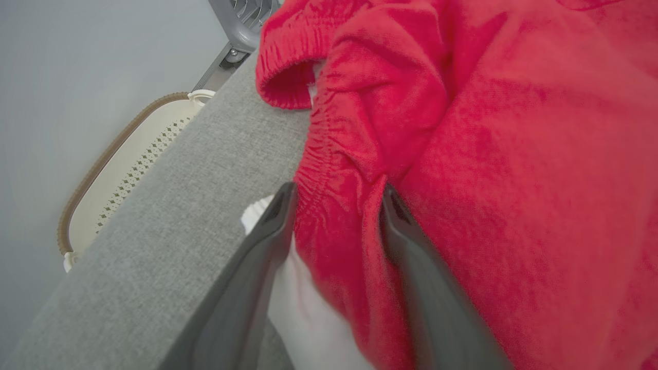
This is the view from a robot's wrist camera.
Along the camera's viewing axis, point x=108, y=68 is 13 inches out.
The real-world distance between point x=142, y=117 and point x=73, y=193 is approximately 6 inches.
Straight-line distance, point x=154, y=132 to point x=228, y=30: 9 inches.
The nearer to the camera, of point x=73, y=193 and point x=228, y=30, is point x=73, y=193.
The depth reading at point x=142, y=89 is 15 inches.
